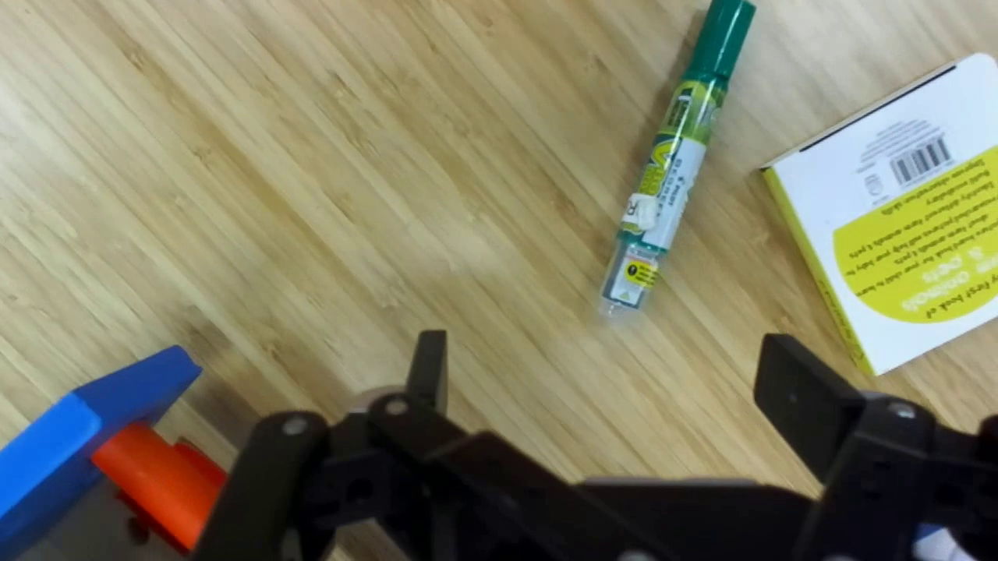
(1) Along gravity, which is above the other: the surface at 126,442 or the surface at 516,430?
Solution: The surface at 126,442
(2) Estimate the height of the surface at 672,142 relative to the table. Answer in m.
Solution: 0.020 m
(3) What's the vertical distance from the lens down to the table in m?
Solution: 0.250 m
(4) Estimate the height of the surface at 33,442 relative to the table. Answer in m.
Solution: 0.096 m
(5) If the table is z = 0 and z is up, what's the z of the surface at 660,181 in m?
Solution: 0.021 m
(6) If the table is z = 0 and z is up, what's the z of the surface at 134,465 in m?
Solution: 0.071 m
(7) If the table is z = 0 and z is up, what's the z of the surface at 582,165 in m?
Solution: 0.000 m
